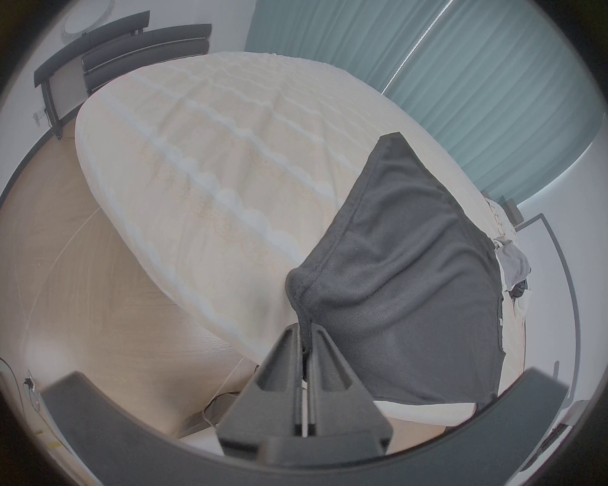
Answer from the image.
**Question:** Between the spot at pixel <379, 119> and the spot at pixel <263, 93>, which is further from where the shot was taken?
**Answer:** The spot at pixel <379, 119>.

**Question:** Between the spot at pixel <234, 180> and the spot at pixel <167, 337>, which is further from where the shot was taken?
**Answer:** The spot at pixel <167, 337>.

**Question:** Between the spot at pixel <201, 202> and the spot at pixel <297, 124>, which is further from where the shot was taken?
**Answer:** The spot at pixel <297, 124>.

**Question:** How far apart, point to point, are the spot at pixel <263, 93> and the spot at pixel <232, 213> (cm)?
**Answer:** 25.5 cm.

